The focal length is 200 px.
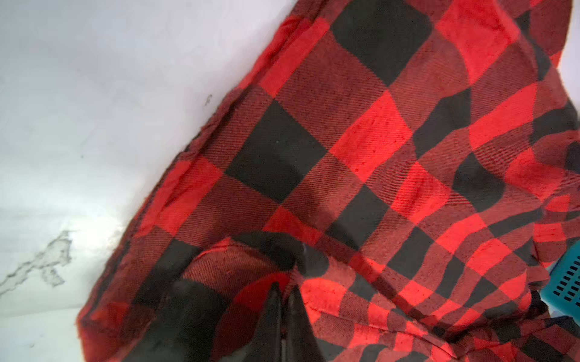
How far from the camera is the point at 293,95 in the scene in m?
0.096

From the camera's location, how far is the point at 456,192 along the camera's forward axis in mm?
152

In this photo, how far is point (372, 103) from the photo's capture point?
10.2cm

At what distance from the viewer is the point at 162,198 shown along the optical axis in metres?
0.095

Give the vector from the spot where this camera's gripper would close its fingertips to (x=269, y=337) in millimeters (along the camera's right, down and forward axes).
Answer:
(-5, -4, -30)

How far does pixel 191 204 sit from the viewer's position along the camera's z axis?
10.1 cm

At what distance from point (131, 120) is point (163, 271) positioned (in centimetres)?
6.9

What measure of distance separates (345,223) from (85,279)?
0.459 feet

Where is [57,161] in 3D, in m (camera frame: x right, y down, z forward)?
(-0.090, -0.006, 0.079)

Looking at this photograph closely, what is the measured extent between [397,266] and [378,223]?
5.1 cm

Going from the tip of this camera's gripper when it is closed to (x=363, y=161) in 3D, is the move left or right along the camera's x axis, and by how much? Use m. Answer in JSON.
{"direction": "right", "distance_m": 0.045}

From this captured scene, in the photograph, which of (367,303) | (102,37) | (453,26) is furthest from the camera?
(367,303)

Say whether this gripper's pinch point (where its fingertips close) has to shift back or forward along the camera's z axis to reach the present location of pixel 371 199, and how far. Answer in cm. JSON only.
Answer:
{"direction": "forward", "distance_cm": 4.0}

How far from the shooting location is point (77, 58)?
74mm

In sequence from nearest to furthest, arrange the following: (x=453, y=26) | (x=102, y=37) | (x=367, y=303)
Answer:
(x=102, y=37) < (x=453, y=26) < (x=367, y=303)

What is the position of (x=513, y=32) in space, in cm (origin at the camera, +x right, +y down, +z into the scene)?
(11.7, -7.1, 10.5)

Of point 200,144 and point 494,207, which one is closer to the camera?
point 200,144

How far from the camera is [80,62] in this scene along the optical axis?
0.074 meters

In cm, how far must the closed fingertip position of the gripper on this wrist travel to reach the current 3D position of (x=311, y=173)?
5.9

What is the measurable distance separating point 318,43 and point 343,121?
0.035 metres

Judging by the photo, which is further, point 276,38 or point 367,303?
point 367,303

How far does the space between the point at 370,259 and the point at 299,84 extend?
12.9 centimetres

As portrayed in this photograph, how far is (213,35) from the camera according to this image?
0.284ft

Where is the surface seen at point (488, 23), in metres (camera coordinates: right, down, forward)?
(0.102, -0.073, 0.103)

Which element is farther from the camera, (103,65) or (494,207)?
(494,207)

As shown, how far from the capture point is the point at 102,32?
7.4 cm
